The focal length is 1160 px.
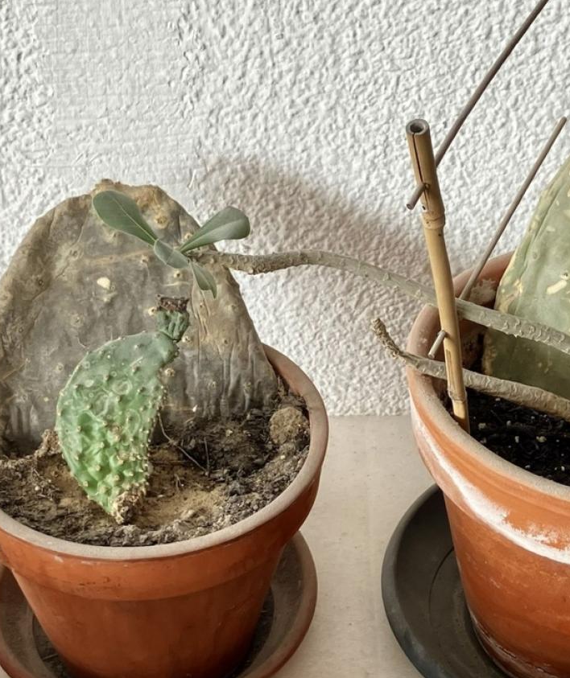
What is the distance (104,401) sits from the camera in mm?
706

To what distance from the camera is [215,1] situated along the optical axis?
779 millimetres

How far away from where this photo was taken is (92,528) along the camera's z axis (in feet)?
2.33

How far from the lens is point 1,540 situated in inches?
27.2

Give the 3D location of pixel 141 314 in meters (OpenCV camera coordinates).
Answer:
(-0.10, -0.02, 0.79)

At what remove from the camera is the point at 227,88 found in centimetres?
81

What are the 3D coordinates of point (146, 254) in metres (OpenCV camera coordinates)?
(-0.09, -0.06, 0.78)

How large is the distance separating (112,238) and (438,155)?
225 millimetres

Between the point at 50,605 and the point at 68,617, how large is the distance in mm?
13

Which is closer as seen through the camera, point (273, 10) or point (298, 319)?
point (273, 10)

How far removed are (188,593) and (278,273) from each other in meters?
0.29

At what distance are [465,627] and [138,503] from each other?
0.83ft

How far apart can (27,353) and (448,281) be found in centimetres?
31

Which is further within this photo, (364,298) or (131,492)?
(364,298)

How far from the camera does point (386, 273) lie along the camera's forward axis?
0.66 metres

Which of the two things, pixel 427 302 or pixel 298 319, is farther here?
pixel 298 319

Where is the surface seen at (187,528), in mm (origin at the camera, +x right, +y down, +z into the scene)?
(-57, 112, 700)

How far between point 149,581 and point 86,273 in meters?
0.22

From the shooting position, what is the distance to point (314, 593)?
0.83m

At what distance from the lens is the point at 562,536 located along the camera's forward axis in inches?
25.2

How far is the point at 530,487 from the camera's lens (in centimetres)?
63
